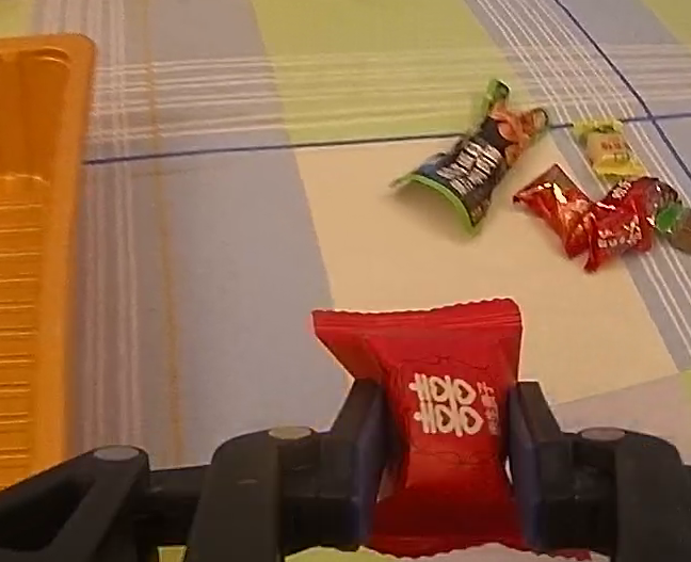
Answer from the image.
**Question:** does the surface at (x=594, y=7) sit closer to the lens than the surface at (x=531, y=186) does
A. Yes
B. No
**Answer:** B. No

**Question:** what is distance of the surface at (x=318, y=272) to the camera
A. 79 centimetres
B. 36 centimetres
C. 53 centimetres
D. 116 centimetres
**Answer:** B. 36 centimetres

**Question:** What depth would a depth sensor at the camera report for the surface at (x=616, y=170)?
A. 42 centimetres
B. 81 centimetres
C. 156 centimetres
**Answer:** A. 42 centimetres

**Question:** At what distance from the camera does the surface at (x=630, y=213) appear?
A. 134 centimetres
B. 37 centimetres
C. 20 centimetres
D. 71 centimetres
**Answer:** B. 37 centimetres

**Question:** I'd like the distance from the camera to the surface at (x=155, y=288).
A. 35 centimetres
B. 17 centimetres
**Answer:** A. 35 centimetres

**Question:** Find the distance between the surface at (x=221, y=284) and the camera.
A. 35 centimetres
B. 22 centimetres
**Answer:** A. 35 centimetres

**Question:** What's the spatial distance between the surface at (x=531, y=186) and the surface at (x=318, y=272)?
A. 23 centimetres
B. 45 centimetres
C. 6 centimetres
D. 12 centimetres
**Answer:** D. 12 centimetres

